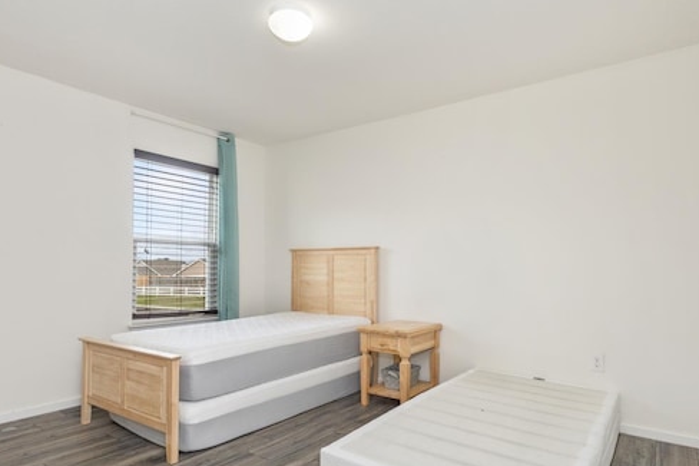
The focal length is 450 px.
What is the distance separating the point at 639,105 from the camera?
9.34 ft

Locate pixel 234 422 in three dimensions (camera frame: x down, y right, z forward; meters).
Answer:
(1.16, -0.70, 2.69)

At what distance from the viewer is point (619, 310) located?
284 cm

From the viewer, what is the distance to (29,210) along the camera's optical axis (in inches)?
125

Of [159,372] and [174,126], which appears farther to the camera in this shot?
[174,126]

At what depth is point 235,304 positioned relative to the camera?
4.36 metres

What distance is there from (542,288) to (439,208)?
3.37ft

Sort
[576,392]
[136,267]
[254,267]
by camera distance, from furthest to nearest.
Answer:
[254,267], [136,267], [576,392]

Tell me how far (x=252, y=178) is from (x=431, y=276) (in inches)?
91.1

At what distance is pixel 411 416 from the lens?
2.40 m

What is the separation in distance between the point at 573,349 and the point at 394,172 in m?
2.00

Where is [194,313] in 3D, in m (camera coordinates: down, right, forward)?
(0.77, -1.49, 4.26)

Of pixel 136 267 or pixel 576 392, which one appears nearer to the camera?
pixel 576 392

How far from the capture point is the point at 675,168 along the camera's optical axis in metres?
2.71

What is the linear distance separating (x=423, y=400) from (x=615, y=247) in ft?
5.22

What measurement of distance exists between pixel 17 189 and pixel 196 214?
150 centimetres

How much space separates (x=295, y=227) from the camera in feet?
15.4

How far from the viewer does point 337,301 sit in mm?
4191

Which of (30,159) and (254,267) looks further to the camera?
(254,267)

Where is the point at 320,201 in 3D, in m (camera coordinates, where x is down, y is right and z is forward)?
(-0.31, -0.30, 4.51)

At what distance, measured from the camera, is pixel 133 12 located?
241 cm

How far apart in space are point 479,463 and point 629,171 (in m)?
2.11

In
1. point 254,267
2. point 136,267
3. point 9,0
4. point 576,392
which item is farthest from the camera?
point 254,267
